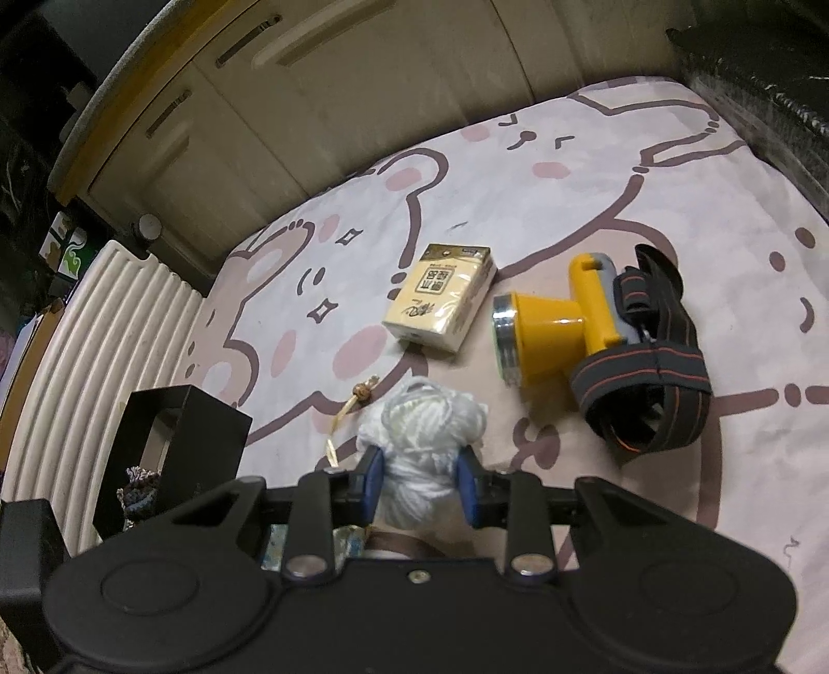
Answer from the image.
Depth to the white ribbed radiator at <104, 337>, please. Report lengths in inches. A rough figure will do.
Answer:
15
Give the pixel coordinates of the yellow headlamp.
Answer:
<549, 331>
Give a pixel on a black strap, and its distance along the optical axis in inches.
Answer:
<653, 373>, 5 inches
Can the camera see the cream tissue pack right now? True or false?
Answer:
true
